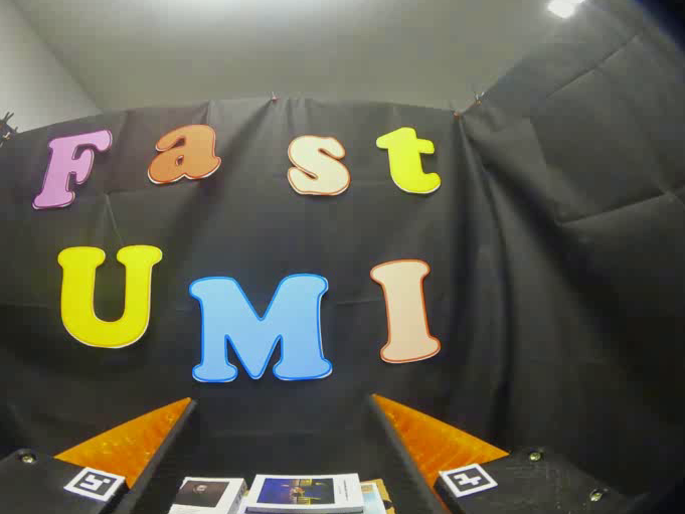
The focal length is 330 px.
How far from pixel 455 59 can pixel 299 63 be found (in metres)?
1.28

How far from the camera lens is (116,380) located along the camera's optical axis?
0.66m

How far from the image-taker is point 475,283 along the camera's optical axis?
923mm

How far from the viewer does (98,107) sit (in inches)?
91.97

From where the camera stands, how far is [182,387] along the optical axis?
697 millimetres

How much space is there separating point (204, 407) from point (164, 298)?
0.35 m

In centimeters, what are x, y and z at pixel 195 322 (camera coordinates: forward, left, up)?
(76.2, 36.9, -19.0)

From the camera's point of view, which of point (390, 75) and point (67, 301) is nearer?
point (67, 301)

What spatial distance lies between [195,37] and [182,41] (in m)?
0.12

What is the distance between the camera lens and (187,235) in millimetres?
837

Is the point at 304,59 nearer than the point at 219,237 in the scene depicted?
No

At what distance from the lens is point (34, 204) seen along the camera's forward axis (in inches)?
29.98

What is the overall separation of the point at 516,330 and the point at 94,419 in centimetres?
119.1

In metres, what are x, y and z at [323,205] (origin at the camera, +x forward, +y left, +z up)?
(0.954, 0.053, 0.172)

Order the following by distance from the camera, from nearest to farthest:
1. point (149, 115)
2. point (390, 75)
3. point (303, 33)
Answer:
point (149, 115)
point (303, 33)
point (390, 75)

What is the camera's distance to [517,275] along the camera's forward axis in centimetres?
83.6

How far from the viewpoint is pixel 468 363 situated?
85.1 cm

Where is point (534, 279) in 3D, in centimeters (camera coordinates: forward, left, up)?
(79.1, -52.9, -5.9)

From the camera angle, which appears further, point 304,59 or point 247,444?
point 304,59

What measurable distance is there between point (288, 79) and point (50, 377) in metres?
2.79

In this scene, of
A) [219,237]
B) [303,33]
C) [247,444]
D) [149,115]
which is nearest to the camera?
[247,444]

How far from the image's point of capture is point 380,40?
6.578 ft

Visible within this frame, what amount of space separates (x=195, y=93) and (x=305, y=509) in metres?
3.22
